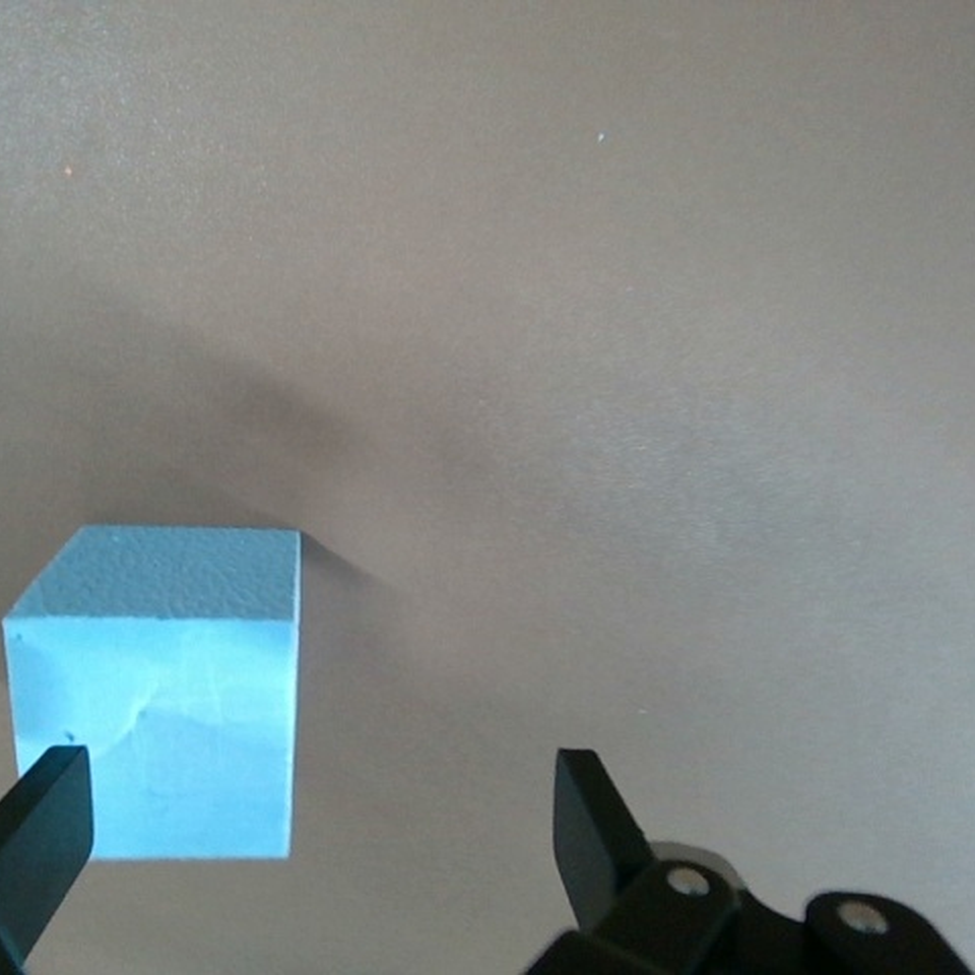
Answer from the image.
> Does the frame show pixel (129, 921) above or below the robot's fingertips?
Pixel (129, 921) appears below the robot's fingertips in the frame.
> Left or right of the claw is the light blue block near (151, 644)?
To reach the light blue block near (151, 644), the hand has to go left.
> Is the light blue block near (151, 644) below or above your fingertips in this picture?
The light blue block near (151, 644) appears above the fingertips in the picture.
